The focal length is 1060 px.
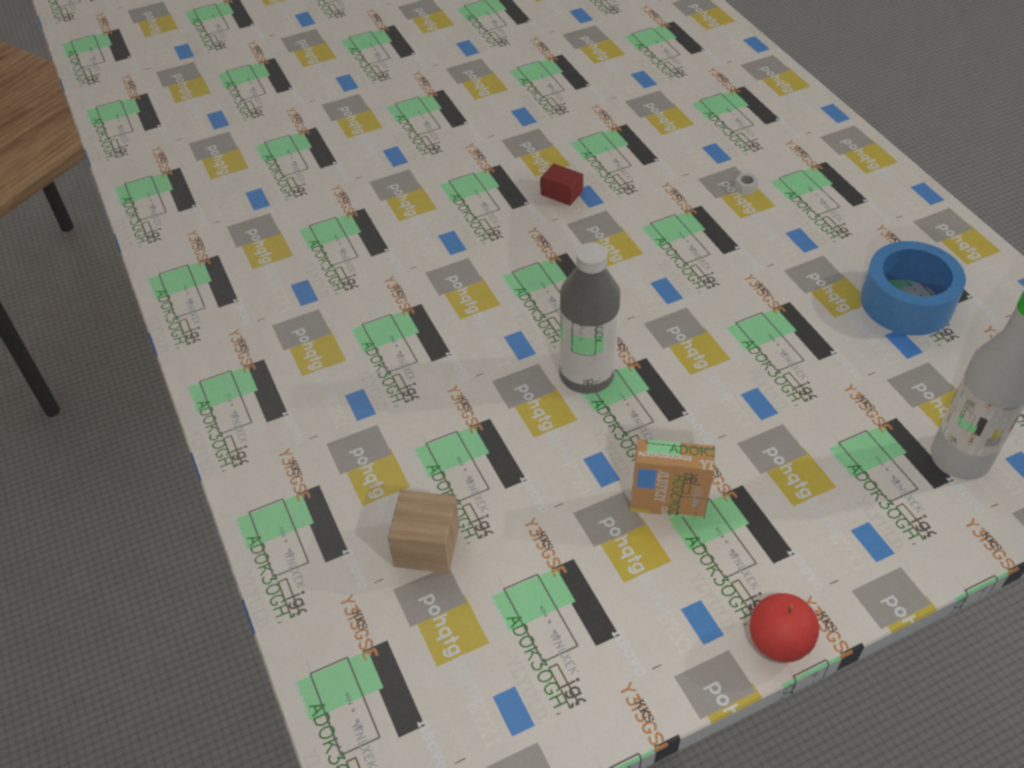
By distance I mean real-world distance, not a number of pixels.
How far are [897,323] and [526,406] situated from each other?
1.399 ft

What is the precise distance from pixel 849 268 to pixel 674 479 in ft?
1.403

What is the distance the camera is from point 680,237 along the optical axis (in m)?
1.303

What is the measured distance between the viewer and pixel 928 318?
1.168 metres

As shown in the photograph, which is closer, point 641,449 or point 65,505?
point 641,449

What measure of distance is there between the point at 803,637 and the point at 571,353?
370 mm

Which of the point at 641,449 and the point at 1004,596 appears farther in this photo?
the point at 1004,596

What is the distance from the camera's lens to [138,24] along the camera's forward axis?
1648 millimetres

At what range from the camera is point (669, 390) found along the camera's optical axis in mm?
1147

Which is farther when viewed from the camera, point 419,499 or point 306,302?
point 306,302

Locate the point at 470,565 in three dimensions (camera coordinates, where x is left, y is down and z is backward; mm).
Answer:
(40, 173, -1013)

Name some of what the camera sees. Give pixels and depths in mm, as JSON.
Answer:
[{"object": "bottle", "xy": [588, 323], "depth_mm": 1062}, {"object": "nut", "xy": [746, 183], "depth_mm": 1364}]

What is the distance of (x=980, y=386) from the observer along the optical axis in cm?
97.2

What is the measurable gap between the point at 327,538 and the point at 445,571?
4.90 inches

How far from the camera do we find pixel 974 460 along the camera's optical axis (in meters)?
1.038

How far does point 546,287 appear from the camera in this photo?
1.253 meters

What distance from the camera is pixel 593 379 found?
112.9cm

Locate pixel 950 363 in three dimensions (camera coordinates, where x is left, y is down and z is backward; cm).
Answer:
(-48.0, -2.2, -116.1)
